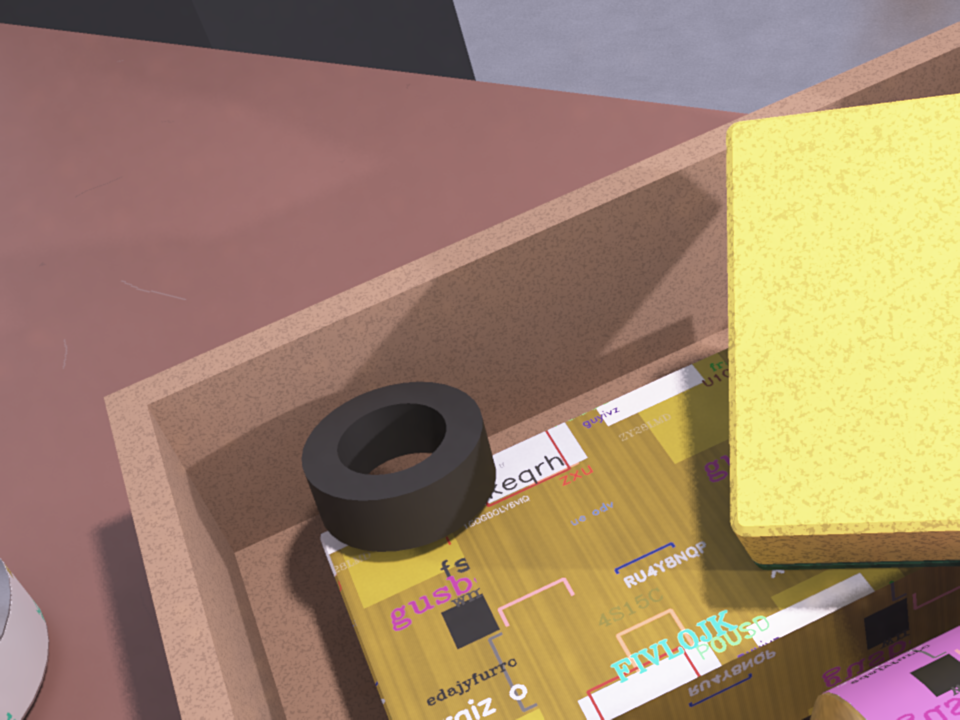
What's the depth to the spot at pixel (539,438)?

approx. 40.5 cm

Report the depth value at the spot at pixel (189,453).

approx. 42.2 cm

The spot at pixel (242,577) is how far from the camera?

approx. 44.5 cm

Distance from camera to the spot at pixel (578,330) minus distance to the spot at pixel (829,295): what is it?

approx. 11.6 cm

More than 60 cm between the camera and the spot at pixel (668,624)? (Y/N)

N

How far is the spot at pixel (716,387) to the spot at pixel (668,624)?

approx. 8.4 cm

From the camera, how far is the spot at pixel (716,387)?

approx. 40.2 cm

